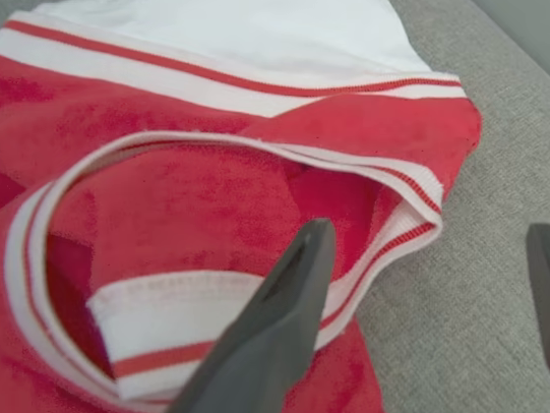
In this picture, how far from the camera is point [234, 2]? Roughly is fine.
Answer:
190 millimeters
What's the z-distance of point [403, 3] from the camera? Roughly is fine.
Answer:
215 millimeters
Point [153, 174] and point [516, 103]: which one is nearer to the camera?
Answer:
point [153, 174]
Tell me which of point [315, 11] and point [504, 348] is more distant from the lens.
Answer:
point [315, 11]
